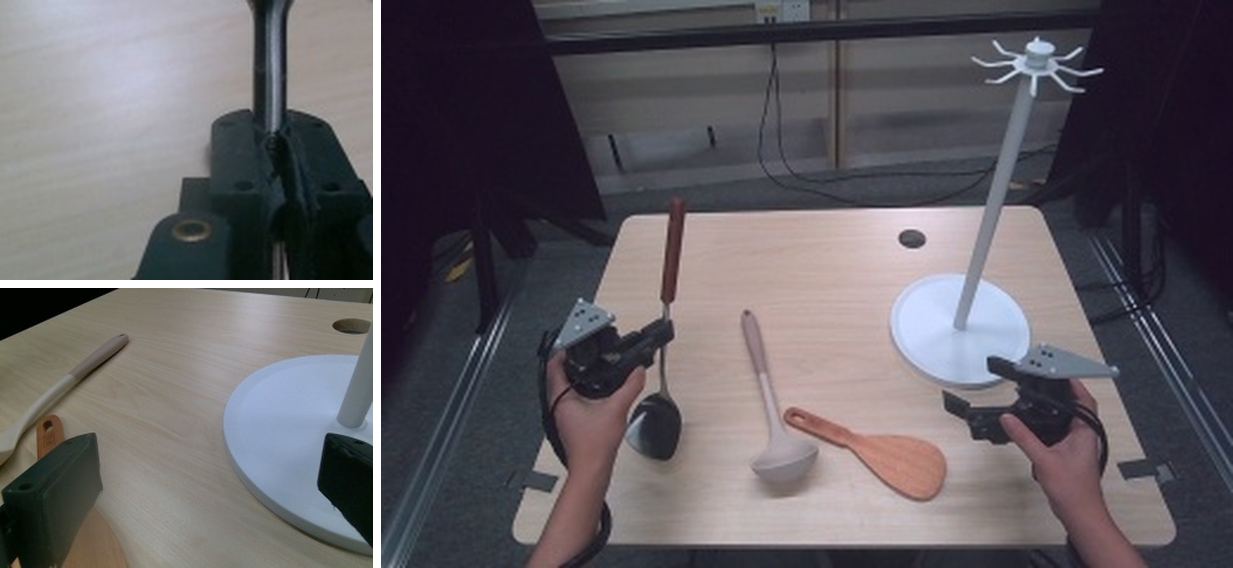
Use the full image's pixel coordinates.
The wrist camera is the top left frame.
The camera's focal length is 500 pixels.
camera proximity the spot at pixel column 87, row 214 vs the spot at pixel column 5, row 119 = spot at pixel column 87, row 214
estimated 3D distance, the spot at pixel column 87, row 214 to the spot at pixel column 96, row 35 (centimeters) = 17.9
range to the spot at pixel column 340, row 112 (centimeters) = 35.3
depth at the spot at pixel column 96, row 35 (centimeters) = 39.9
estimated depth of the spot at pixel column 203, row 53 (centimeters) = 39.3
the spot at pixel column 110, row 53 camera depth (centimeters) = 38.3
depth of the spot at pixel column 169, row 103 (centimeters) = 34.5
